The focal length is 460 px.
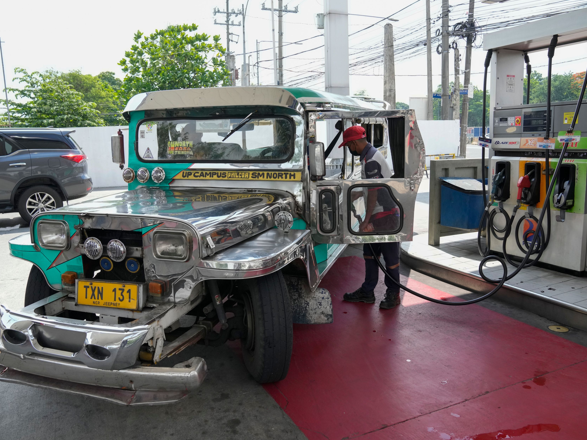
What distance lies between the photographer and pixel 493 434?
2.64 m

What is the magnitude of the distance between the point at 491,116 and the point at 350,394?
4.10 m

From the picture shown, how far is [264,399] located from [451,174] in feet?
15.0

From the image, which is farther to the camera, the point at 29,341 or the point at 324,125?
the point at 324,125

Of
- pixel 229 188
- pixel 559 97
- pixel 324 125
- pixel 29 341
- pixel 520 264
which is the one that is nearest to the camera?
pixel 29 341

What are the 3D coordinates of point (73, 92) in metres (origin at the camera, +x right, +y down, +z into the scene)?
(-10.00, -5.80, 20.73)

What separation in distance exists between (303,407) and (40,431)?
1.58 meters

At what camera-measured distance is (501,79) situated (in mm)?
5644

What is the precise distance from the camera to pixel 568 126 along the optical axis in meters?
4.81

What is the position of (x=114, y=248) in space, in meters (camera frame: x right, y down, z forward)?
(-1.07, 0.17, 2.72)

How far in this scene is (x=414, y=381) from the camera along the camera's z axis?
3238 mm

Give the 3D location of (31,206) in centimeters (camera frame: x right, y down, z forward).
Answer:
(-507, -26, 882)

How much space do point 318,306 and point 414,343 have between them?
0.90 metres

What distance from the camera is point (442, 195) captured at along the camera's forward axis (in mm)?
6213

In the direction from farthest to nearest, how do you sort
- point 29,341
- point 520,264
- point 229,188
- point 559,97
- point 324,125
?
point 559,97
point 324,125
point 520,264
point 229,188
point 29,341

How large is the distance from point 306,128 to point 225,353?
6.38 feet

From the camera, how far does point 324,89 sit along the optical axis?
40.5ft

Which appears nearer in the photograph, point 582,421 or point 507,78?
point 582,421

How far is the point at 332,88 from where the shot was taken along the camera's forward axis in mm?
10675

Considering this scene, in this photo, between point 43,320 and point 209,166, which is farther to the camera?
point 209,166

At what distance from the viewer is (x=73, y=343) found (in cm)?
249

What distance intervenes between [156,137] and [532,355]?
3.67 meters

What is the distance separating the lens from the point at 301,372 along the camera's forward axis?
3387 millimetres
